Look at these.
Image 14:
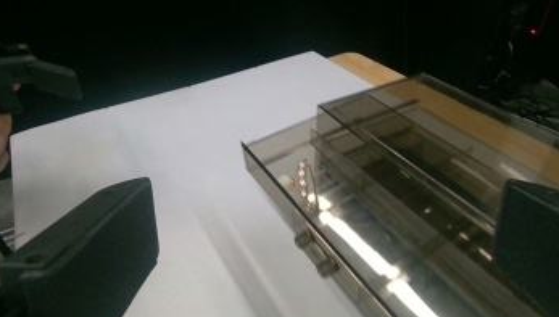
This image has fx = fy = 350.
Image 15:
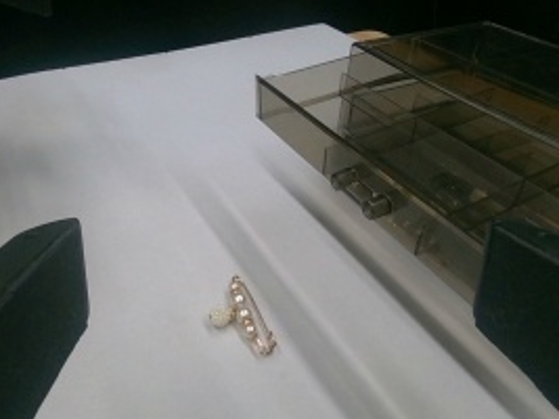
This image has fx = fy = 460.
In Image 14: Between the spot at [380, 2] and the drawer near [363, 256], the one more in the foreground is the drawer near [363, 256].
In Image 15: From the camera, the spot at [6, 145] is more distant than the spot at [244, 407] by 0.162 meters.
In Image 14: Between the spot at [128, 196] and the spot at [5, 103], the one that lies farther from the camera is the spot at [5, 103].
